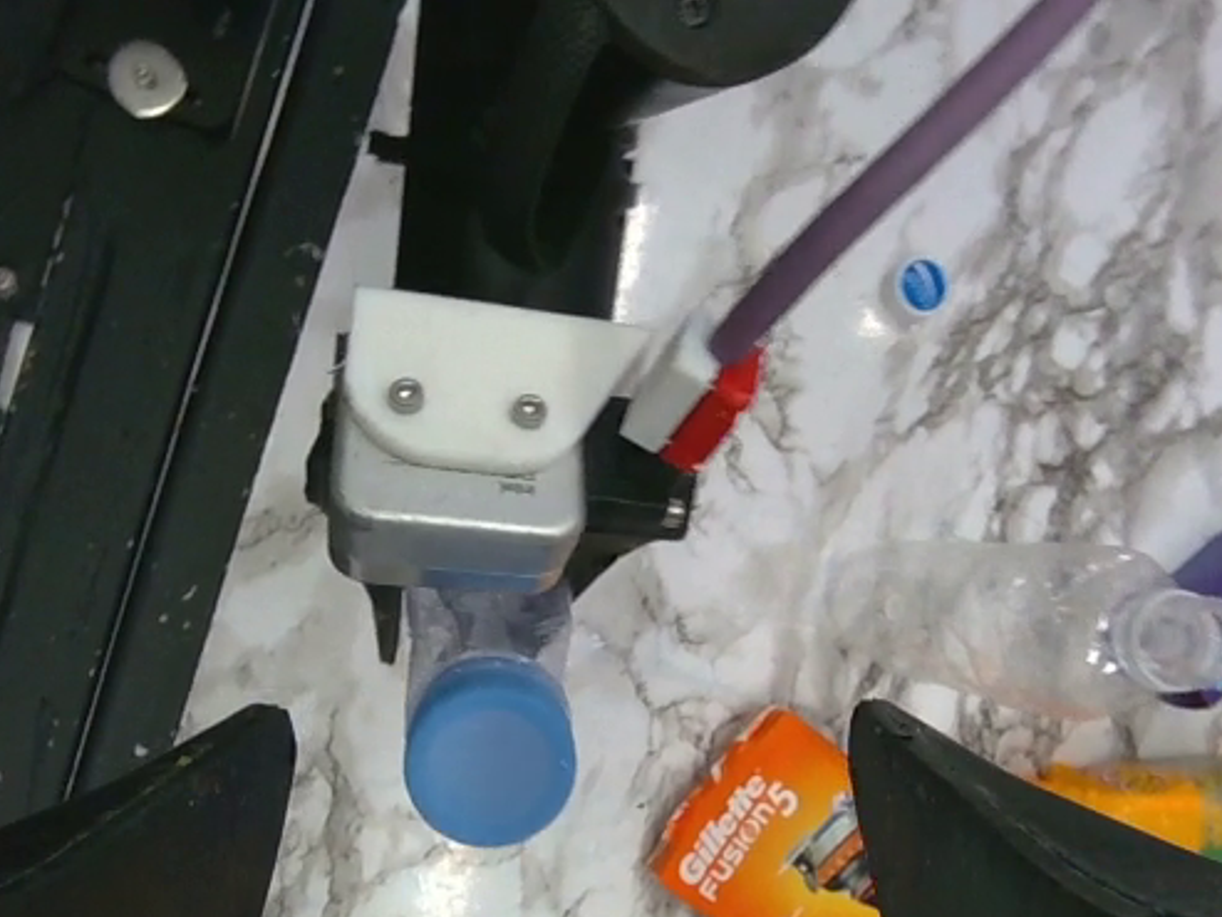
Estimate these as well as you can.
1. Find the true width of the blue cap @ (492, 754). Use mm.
30 millimeters
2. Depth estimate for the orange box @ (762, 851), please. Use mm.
456 millimeters
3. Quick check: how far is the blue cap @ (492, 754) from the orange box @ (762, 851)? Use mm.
307 millimeters
